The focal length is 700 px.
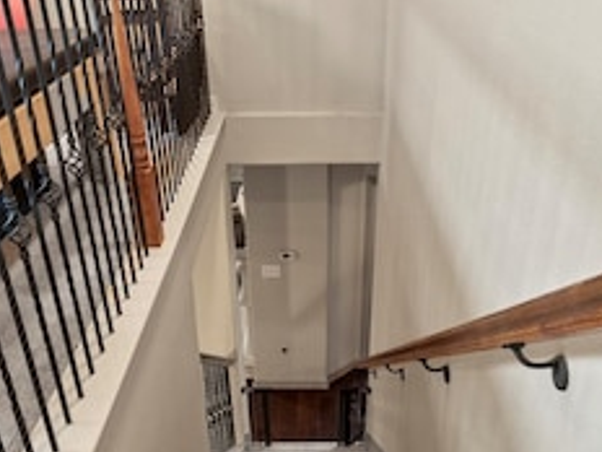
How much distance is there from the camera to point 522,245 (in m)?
1.52

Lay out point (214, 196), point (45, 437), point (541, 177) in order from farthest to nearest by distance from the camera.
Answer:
point (214, 196) → point (45, 437) → point (541, 177)

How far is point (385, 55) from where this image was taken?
4.24 metres

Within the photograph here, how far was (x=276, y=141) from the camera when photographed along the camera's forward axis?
4520 mm

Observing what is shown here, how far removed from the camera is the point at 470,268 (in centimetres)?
205

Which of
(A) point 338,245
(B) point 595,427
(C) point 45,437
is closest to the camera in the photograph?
(B) point 595,427

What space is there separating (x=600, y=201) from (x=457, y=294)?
45.8 inches

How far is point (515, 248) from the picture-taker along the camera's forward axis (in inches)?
62.3

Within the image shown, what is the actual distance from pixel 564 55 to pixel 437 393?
5.51ft

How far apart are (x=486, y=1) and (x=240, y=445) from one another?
4.63 metres

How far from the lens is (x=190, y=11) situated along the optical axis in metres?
3.71

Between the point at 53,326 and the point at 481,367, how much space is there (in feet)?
4.33

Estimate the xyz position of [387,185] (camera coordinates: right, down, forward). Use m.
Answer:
(0.51, -0.21, 4.06)

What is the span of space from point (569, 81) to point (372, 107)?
317 centimetres

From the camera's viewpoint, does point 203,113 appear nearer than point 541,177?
No

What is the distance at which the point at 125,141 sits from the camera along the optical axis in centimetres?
237

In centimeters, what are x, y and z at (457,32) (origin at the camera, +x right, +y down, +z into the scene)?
(50, -59, 227)

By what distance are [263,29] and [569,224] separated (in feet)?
10.8

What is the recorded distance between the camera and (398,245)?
3.61m

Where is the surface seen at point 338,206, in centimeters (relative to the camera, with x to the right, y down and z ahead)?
(31, -12, 561)

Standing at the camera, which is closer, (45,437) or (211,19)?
(45,437)

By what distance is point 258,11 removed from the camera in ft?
13.8

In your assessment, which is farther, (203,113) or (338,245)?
(338,245)
